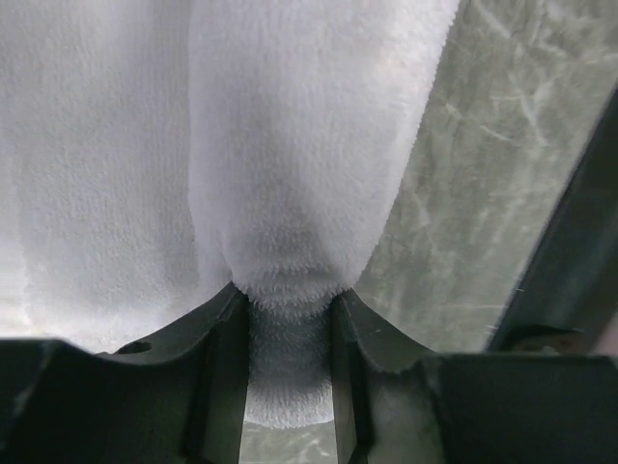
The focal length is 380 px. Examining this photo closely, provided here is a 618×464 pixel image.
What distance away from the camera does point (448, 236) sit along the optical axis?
0.658 ft

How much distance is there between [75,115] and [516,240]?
0.743 ft

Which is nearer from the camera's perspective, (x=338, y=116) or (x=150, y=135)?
(x=338, y=116)

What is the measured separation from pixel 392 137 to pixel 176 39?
0.074m

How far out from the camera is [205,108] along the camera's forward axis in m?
0.116

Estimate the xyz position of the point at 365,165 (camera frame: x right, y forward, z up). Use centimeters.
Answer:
(1.7, 11.2, 2.0)

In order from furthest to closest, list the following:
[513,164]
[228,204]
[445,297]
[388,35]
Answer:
[445,297]
[513,164]
[228,204]
[388,35]

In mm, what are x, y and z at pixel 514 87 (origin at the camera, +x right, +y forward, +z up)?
(95, 171, 67)

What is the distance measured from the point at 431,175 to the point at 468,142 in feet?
0.076

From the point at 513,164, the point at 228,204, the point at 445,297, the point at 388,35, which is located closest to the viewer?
the point at 388,35

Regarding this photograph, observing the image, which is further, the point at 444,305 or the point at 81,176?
the point at 444,305

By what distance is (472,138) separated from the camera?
17.7cm

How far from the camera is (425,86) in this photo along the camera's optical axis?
112mm

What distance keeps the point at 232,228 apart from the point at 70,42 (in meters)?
0.071

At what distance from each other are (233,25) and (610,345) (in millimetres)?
389

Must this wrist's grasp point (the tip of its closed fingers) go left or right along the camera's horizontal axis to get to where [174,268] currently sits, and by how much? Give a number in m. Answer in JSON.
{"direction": "left", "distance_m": 0.048}

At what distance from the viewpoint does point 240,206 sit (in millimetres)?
117

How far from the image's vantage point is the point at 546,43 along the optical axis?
16.7cm

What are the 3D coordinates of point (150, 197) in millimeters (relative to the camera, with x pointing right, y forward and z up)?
(-57, 137, 13)

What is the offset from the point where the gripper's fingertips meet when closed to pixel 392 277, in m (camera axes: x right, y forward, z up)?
(0.051, 0.050, -0.005)

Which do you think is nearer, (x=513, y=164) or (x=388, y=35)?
(x=388, y=35)

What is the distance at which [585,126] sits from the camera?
199 millimetres

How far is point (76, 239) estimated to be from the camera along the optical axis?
134 millimetres

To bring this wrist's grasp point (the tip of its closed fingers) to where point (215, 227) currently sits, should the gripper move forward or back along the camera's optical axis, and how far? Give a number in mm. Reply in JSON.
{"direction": "back", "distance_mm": 18}

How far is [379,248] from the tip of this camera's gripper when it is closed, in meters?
0.057

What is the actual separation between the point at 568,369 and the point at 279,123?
8.9cm

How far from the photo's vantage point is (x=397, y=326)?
220 mm
